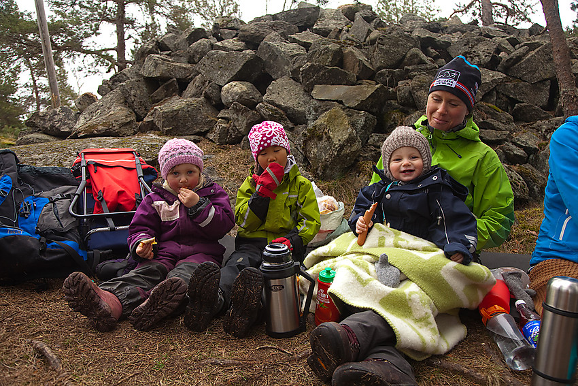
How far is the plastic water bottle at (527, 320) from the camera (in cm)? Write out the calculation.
Endpoints: (523, 300), (534, 347)
Physical span ≈ 32.4 cm
Span in the image = √((534 − 523)² + (347 − 300)²) = 48 px
Focal length ≈ 360 px
Depth = focal length × physical span ÷ span in the image = 360 × 32.4 ÷ 48 = 243.0 cm
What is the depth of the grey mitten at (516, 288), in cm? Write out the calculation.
Endpoints: (503, 272), (534, 310)
Physical span ≈ 37.7 cm
Span in the image = √((534 − 503)² + (310 − 272)²) = 49 px
Depth = focal length × physical span ÷ span in the image = 360 × 37.7 ÷ 49 = 277.0 cm
